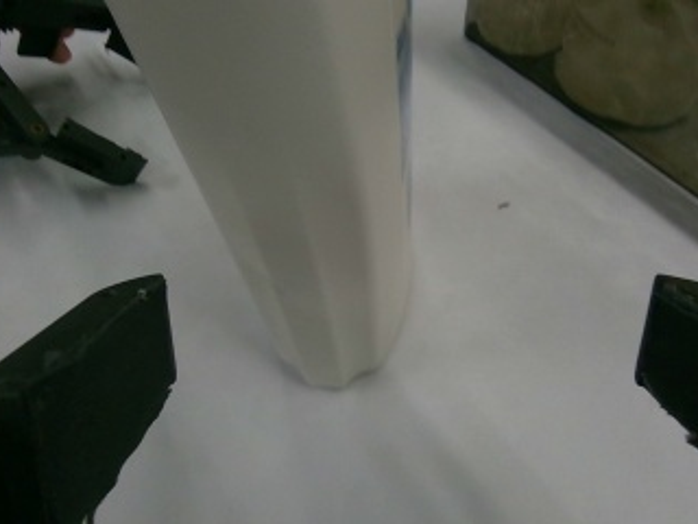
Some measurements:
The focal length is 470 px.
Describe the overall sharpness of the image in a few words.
Slightly soft and grainy
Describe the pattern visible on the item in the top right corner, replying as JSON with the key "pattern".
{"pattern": "large rounded tan shapes on a darker background"}
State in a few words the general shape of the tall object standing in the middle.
Upright column with faceted sides
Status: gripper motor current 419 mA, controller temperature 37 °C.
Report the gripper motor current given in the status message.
419 mA
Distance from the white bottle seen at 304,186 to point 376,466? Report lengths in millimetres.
It's about 111 mm.
